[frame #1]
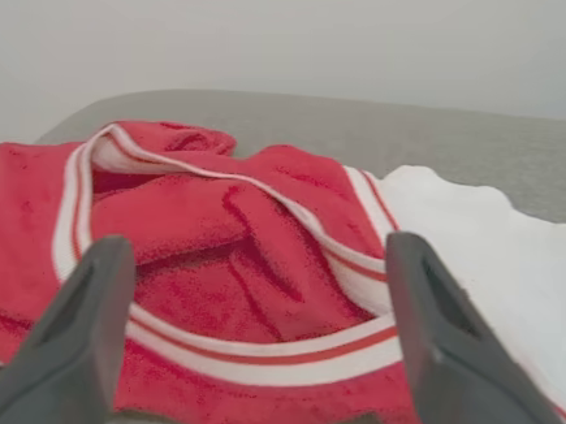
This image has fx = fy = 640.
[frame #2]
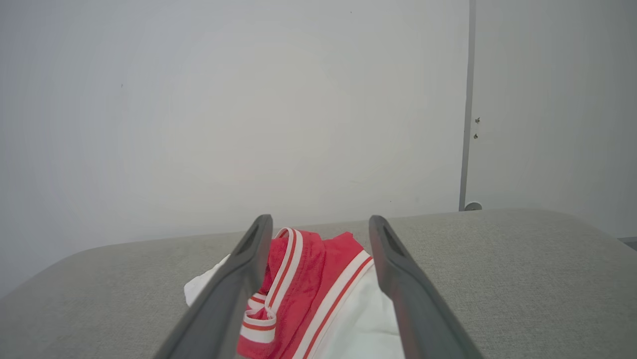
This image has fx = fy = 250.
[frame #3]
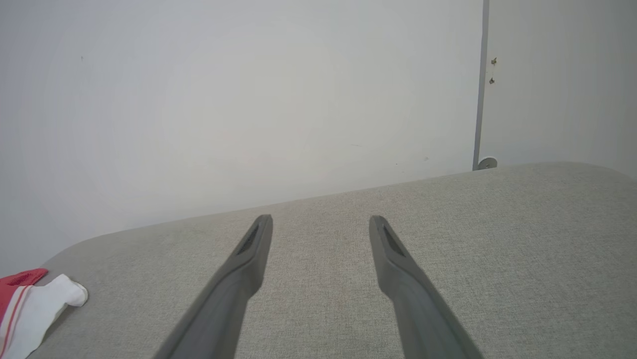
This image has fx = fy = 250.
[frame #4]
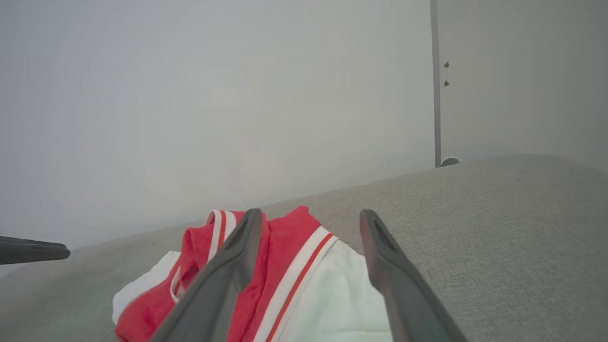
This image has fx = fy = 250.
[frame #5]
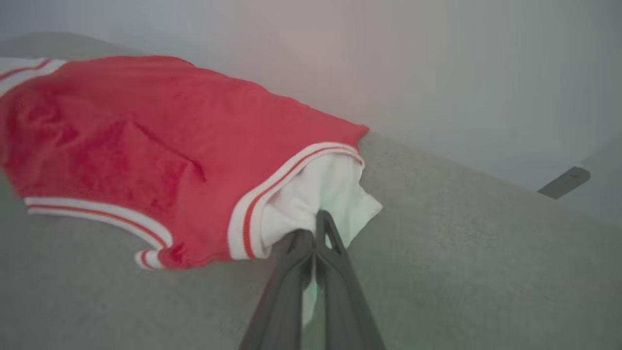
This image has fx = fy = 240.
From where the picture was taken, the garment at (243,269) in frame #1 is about 24.8 centimeters away.
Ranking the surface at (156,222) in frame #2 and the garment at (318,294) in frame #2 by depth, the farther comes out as the surface at (156,222) in frame #2.
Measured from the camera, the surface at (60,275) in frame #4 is 38.6 centimeters away.
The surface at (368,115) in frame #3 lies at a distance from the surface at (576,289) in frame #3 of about 37.9 centimeters.
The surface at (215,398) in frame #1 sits 23.9 centimeters from the camera.
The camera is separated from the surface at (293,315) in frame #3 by 24.0 centimeters.
